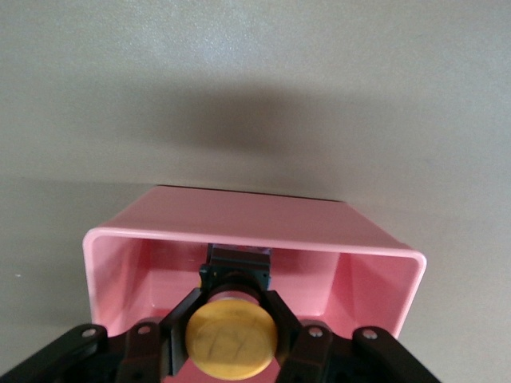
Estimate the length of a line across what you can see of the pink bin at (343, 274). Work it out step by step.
Physical size ≈ 14.1 cm
Opposite edges: (84, 260), (425, 262)
Size in pixels = sqrt((425 - 84)^2 + (262 - 260)^2) = 341 px
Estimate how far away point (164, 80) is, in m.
0.164
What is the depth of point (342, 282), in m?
0.204
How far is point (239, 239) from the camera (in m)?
0.124
